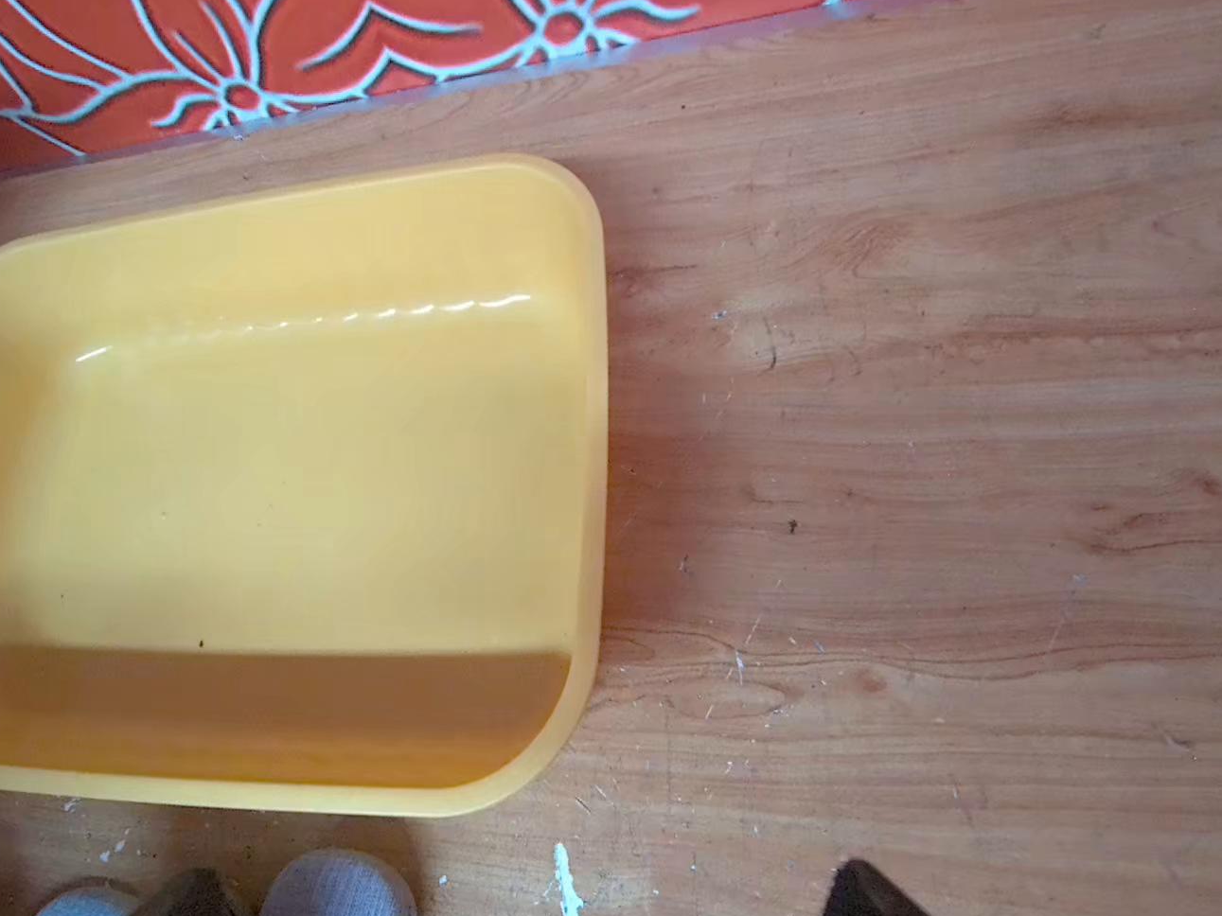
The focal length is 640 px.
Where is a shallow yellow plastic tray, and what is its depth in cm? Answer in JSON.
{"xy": [214, 563], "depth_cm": 32.9}
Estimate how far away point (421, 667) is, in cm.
28.5
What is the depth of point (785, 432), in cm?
28.0
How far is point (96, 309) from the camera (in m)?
0.371
